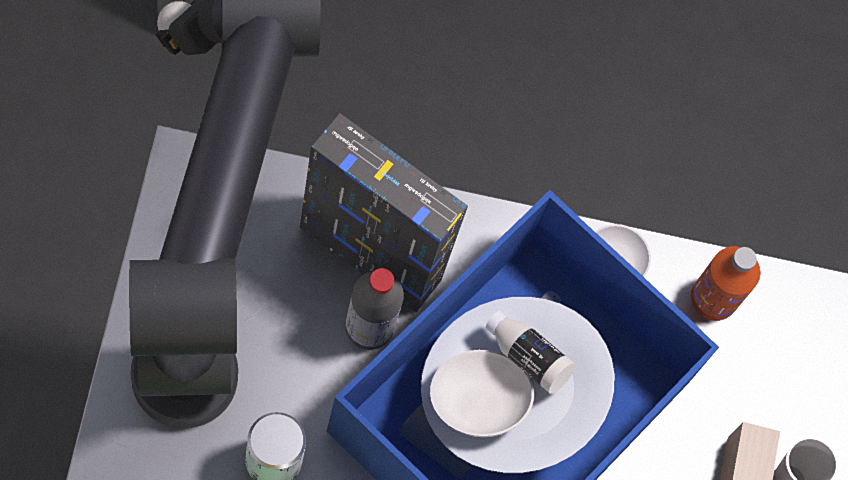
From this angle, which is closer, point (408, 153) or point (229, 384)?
point (229, 384)

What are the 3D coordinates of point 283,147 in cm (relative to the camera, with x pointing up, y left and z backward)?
(17.3, 26.3, -368.0)

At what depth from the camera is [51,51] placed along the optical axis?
369.6cm

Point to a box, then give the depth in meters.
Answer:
(379, 210), 2.453 meters

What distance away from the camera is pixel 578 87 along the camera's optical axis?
12.431ft

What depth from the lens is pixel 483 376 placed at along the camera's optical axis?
8.371 ft

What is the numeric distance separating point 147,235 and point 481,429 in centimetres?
53.7

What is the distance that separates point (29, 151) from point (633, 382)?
4.709 ft

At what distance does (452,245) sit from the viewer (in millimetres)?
2544

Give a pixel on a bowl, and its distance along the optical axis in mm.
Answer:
[481, 393], 2541 mm

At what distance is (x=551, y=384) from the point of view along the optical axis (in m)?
2.479

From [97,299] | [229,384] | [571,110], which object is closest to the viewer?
[229,384]

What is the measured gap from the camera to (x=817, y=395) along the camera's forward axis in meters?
2.693

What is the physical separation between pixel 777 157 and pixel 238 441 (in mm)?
1573

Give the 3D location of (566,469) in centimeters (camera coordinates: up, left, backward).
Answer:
(-30.5, -19.0, -261.6)

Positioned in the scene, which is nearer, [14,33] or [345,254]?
[345,254]

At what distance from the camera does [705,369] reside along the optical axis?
2.689 metres

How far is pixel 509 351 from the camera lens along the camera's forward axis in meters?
2.508

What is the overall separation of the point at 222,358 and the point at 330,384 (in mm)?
215
